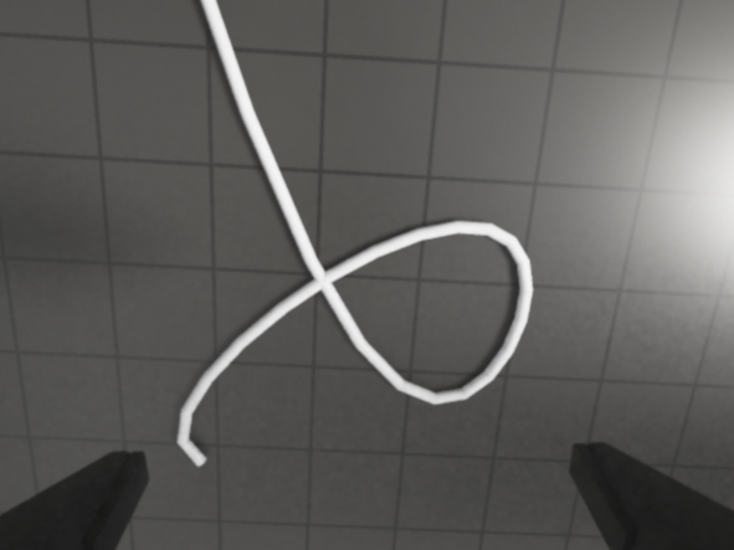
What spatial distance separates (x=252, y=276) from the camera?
7.80 inches

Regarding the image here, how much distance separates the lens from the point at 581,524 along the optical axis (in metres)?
0.234

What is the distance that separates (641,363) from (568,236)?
59 mm

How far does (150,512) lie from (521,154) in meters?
0.200

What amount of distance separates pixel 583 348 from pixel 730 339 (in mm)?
55

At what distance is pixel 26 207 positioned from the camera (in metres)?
0.190

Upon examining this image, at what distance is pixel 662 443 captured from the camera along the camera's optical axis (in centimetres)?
22.2

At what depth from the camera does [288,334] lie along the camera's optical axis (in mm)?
205

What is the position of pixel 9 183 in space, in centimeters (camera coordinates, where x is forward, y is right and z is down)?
(18.7, -12.0, -3.1)

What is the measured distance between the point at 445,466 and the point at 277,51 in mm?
166

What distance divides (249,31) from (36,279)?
0.114 meters

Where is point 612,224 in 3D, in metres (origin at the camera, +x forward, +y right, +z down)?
(0.194, 0.085, -0.018)

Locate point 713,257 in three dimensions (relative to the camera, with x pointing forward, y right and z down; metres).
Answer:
(0.199, 0.123, -0.006)

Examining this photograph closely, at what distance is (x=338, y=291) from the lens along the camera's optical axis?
0.658 ft

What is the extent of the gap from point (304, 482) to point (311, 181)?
12.1 centimetres

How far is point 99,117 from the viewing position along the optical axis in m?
0.181

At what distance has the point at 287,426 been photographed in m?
0.217

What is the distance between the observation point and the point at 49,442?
218 millimetres
